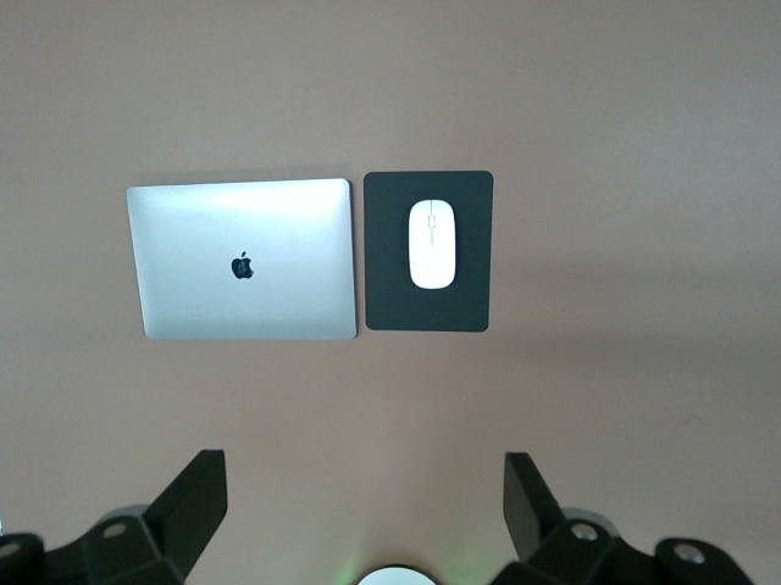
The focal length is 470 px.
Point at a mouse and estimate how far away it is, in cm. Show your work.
Position in the image: (432, 219)
Edge pixels: (432, 200), (432, 289)
Size in pixels = 289 - 200 = 89 px
True size ≈ 11.2 cm
Depth = focal length · true size / size in pixels = 470 · 11.2 / 89 = 59.1 cm
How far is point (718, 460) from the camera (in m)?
0.637
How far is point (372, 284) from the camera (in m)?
0.631
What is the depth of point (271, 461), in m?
0.697
